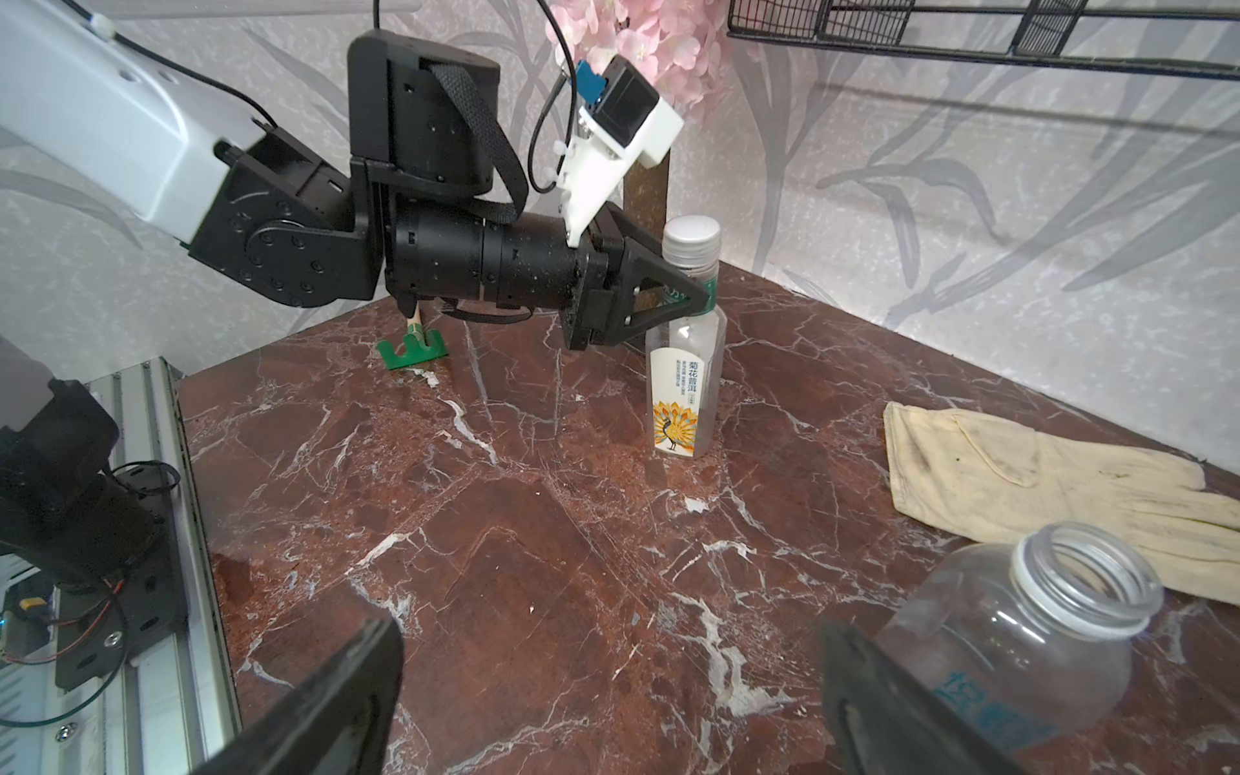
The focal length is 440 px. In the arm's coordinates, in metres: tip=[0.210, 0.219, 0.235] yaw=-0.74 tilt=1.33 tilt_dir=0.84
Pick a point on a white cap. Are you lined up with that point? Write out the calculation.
White cap: pixel (692, 239)
Going straight down, the gripper lands: below the picture
Gap right in the picture: about 0.054 m
Gap up in the picture: about 0.247 m
Picture right, in the arm's axes = (cos(yaw), sin(yaw)) = (cos(-0.74), sin(-0.74)) = (0.738, -0.674)
Picture up, in the arm's axes = (-sin(yaw), cos(yaw)) = (0.674, 0.738)
Move = gap right * picture right + gap up * picture up = 0.054 * (0.738, -0.674) + 0.247 * (0.674, 0.738) = (0.206, 0.146) m
Goal = tip + move = (0.210, 0.219) + (0.206, 0.146) = (0.416, 0.365) m
Length of the move = sqrt(0.206^2 + 0.146^2) = 0.252 m
Lined up (within 0.02 m)? 0.252 >= 0.02, so no
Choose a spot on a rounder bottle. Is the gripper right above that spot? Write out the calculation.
Rounder bottle: pixel (1027, 643)
Going straight down, the gripper lands: below the picture
Gap right in the picture: about 0.170 m
Gap up in the picture: about 0.038 m
Picture right, in the arm's axes = (cos(yaw), sin(yaw)) = (cos(-0.74), sin(-0.74)) = (0.738, -0.674)
Picture up, in the arm's axes = (-sin(yaw), cos(yaw)) = (0.674, 0.738)
Move = gap right * picture right + gap up * picture up = 0.170 * (0.738, -0.674) + 0.038 * (0.674, 0.738) = (0.151, -0.087) m
Goal = tip + move = (0.210, 0.219) + (0.151, -0.087) = (0.361, 0.132) m
Length of the move = sqrt(0.151^2 + (-0.087)^2) = 0.174 m
Lined up (within 0.02 m)? 0.174 >= 0.02, so no
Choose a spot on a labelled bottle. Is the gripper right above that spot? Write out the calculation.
Labelled bottle: pixel (684, 389)
Going straight down, the gripper lands: below the picture
Gap right in the picture: about 0.053 m
Gap up in the picture: about 0.235 m
Picture right, in the arm's axes = (cos(yaw), sin(yaw)) = (cos(-0.74), sin(-0.74)) = (0.738, -0.674)
Picture up, in the arm's axes = (-sin(yaw), cos(yaw)) = (0.674, 0.738)
Move = gap right * picture right + gap up * picture up = 0.053 * (0.738, -0.674) + 0.235 * (0.674, 0.738) = (0.198, 0.138) m
Goal = tip + move = (0.210, 0.219) + (0.198, 0.138) = (0.408, 0.357) m
Length of the move = sqrt(0.198^2 + 0.138^2) = 0.241 m
Lined up (within 0.02 m)? 0.241 >= 0.02, so no
